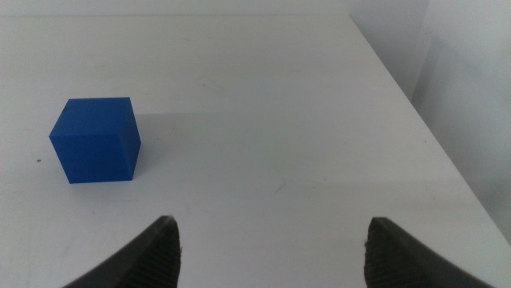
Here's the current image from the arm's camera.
Q1. Work out how far the blue cube at (x=97, y=139) is from the camera's viewpoint.
Options: 444 mm | 275 mm | 170 mm | 105 mm
A1. 275 mm

Q2. How wide is the blue cube at (x=97, y=139) from the gripper's point of view?
Options: 237 mm | 73 mm | 132 mm | 426 mm
A2. 73 mm

